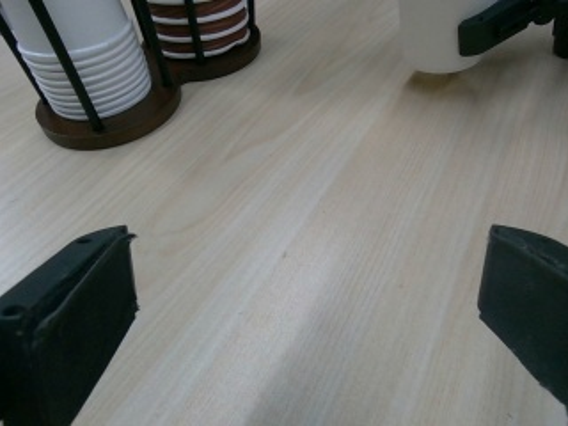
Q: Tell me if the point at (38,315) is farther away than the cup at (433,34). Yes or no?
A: No.
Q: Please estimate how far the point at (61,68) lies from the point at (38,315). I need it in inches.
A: 8.9 in
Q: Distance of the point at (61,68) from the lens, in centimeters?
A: I'd say 23.4 cm.
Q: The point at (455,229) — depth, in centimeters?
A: Looks like 20.5 cm.
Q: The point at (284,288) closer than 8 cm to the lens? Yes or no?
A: No.
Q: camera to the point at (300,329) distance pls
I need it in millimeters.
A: About 172 mm.
